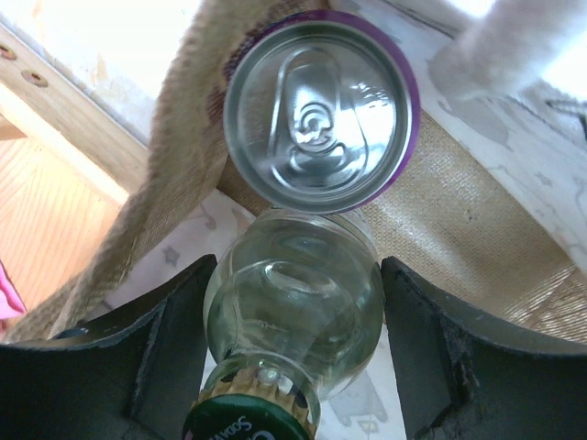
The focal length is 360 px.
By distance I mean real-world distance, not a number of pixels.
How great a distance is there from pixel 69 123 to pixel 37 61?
56 millimetres

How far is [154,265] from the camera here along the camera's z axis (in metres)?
0.26

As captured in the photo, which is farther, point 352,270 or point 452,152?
point 452,152

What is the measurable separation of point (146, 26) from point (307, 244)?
0.18 metres

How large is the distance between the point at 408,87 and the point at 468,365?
0.241ft

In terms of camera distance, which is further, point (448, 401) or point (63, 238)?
point (63, 238)

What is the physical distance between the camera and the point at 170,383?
3.82 inches

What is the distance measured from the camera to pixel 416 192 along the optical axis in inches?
8.56

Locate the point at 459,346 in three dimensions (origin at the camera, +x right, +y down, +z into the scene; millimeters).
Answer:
(34, 27, 76)

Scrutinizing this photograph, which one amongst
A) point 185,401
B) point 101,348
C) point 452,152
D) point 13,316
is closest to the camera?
point 101,348

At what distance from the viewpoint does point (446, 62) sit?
0.19 m

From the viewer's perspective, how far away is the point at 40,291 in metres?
0.28

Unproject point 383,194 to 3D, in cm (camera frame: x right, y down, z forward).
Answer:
(5.3, -1.6, 22.0)

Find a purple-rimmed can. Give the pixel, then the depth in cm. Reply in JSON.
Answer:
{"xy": [318, 110], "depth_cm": 11.0}

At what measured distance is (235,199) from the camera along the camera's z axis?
0.771 ft

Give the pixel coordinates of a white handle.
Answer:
(514,47)

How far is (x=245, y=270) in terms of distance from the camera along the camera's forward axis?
114mm

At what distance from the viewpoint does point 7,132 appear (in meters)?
0.19

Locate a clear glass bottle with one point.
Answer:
[293, 307]

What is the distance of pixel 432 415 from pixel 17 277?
1.026 feet
